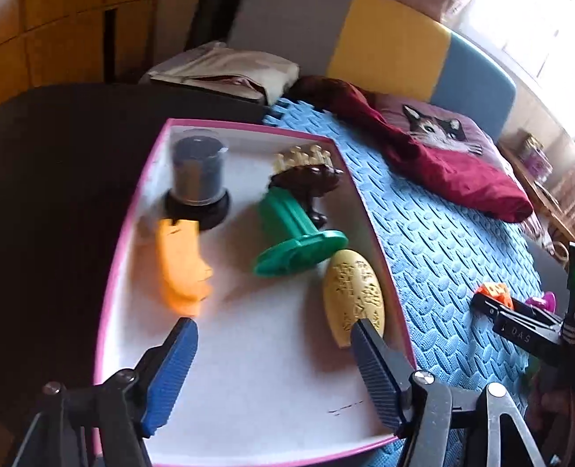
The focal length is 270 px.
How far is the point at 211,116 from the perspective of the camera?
0.376m

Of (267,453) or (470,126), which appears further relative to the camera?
(470,126)

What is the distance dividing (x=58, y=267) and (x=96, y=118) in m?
0.288

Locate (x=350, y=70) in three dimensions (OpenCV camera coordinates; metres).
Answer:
(0.226, -0.568, 0.809)

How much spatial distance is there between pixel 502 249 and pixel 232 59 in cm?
74.1

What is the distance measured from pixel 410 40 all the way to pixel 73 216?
1.050 meters

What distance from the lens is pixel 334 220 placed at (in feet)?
0.845

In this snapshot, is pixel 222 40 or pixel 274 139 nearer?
pixel 274 139

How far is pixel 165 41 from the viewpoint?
100.9cm

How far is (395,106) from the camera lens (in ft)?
2.472

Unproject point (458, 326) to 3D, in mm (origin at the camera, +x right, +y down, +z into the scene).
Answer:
(174, 90, 223)

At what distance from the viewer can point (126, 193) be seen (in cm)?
24.4

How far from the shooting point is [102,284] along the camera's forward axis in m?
0.177

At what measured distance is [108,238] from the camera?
0.205 meters

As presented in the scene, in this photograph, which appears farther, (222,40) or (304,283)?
(222,40)

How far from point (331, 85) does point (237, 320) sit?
0.599 meters

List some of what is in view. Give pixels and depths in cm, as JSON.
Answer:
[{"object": "pink-rimmed white tray", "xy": [253, 465], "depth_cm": 9.6}, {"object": "dark cylinder", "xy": [198, 170], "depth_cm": 17.9}]

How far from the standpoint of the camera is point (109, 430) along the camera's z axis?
0.143ft
